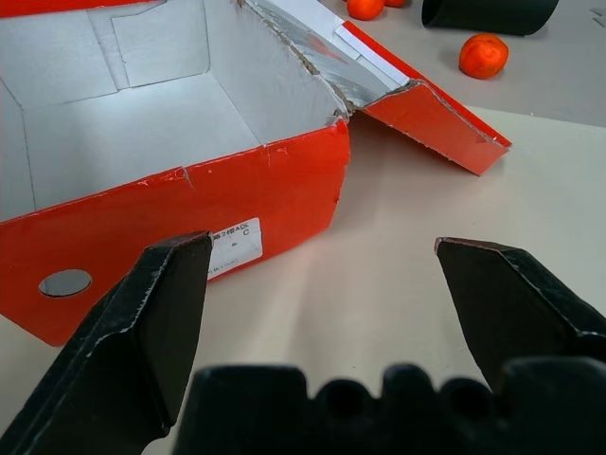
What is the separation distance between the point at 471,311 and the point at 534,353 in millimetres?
21

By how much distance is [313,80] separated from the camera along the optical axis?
0.18 meters

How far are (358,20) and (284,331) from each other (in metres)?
0.38

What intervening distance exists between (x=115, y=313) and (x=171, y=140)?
0.23 meters

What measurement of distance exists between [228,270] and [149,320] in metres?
0.13

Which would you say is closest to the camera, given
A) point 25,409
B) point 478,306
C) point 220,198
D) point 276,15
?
point 25,409

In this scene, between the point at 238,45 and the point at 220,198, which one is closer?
the point at 220,198

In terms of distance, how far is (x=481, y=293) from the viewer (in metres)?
0.08

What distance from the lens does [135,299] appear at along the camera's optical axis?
0.06m

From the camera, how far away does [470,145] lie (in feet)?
0.71

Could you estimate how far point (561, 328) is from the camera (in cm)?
6.0

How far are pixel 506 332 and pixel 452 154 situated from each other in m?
0.17

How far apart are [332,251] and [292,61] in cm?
10.4

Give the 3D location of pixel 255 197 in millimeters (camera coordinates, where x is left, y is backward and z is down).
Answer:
(19, -160, -12)

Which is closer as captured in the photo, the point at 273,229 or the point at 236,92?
the point at 273,229

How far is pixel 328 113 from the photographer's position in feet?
0.58

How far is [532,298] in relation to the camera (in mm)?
66

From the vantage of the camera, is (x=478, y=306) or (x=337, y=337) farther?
(x=337, y=337)

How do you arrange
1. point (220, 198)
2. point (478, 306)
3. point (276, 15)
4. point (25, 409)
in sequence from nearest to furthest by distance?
point (25, 409), point (478, 306), point (220, 198), point (276, 15)

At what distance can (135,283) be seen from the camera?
65 millimetres

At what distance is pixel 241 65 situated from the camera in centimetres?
26.2

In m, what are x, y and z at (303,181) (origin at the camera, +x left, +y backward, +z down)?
(-0.002, -0.169, -0.020)

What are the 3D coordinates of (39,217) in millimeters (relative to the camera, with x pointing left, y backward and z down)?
(80, -114, -3)
